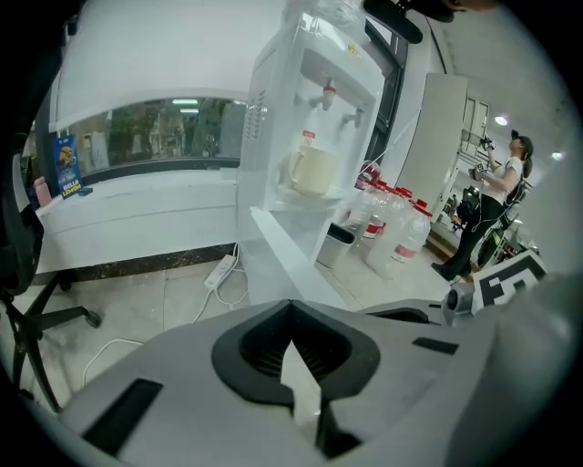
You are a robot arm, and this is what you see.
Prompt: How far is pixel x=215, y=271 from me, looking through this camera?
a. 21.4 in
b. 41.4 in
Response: a

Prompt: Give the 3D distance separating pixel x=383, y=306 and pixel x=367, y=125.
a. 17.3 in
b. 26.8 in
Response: a

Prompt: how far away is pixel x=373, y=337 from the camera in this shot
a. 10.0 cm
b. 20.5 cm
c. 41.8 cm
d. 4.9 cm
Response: d

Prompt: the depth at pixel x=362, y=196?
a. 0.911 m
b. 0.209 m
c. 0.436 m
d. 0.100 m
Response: a

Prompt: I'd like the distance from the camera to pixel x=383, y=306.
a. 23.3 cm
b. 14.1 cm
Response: b

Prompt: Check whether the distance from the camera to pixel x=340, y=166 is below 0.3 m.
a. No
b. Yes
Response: a

